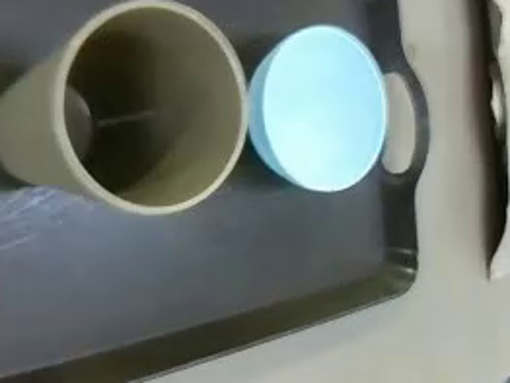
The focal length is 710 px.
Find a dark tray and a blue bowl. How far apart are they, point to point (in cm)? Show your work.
Dark tray: at (67, 296), depth ≈ 42.1 cm
Blue bowl: at (318, 88), depth ≈ 47.7 cm
Gap in the image plane ≈ 20.8 cm
Depth gap = 47.7 - 42.1 = 5.6 cm
Straight-line distance = √(gap in the image plane² + depth gap²) = √(20.8² + 5.6²) = 21.5 cm
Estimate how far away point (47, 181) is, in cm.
31.7
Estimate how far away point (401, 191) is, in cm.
59.1
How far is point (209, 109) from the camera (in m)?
0.319
